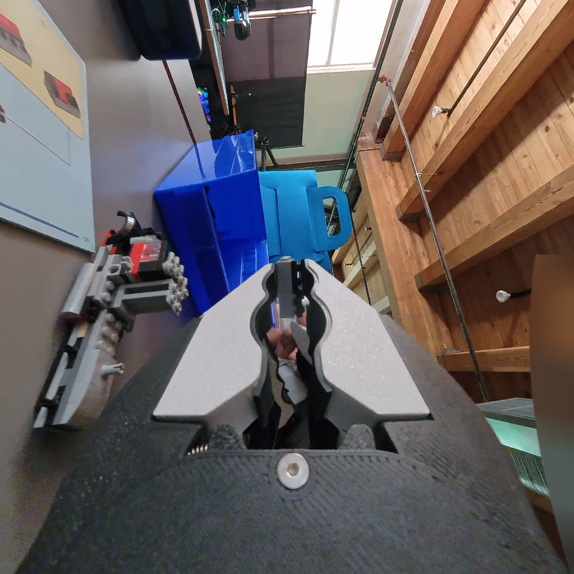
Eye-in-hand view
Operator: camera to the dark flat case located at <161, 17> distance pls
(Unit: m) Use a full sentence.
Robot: The z-distance from the camera to the dark flat case located at <161, 17> is 0.251 meters.
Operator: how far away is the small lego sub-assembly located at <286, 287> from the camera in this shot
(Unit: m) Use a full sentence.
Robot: The camera sees the small lego sub-assembly located at <286, 287> at a depth of 0.145 meters.
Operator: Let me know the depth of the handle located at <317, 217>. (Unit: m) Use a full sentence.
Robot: Relative to the camera, the handle located at <317, 217> sits at a depth of 0.694 meters.
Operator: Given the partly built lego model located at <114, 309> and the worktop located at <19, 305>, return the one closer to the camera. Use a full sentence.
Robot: Of the partly built lego model located at <114, 309> and the worktop located at <19, 305>, nearest the camera position is the worktop.
